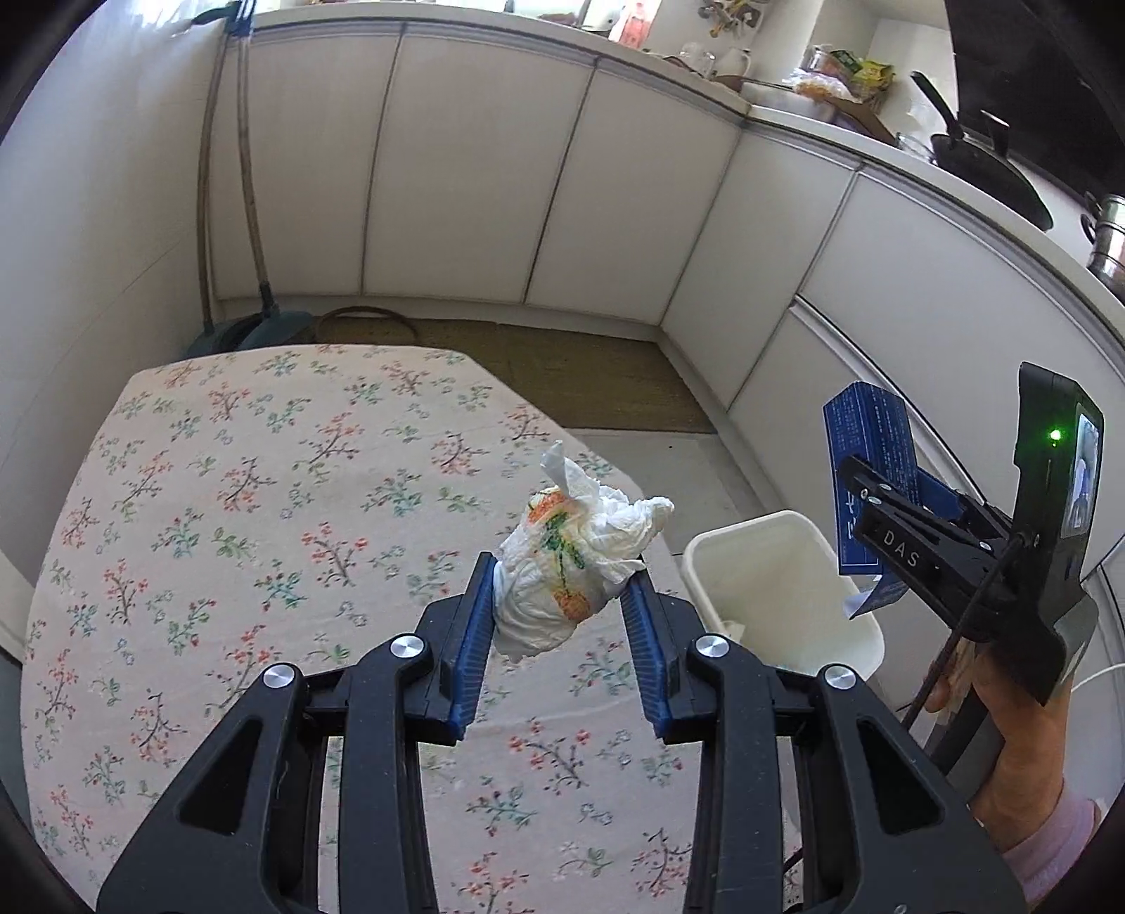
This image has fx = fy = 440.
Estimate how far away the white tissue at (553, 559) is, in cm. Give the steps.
Actual size ≈ 3.3 cm
Edges: (508, 536), (618, 592)
Apparent size = √((618 - 508)² + (592 - 536)²) = 123 px
Depth = focal length · actual size / apparent size = 440 · 3.3 / 123 = 11.8 cm
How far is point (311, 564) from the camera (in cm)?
27.8
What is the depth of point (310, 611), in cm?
25.4
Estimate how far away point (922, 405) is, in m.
0.485
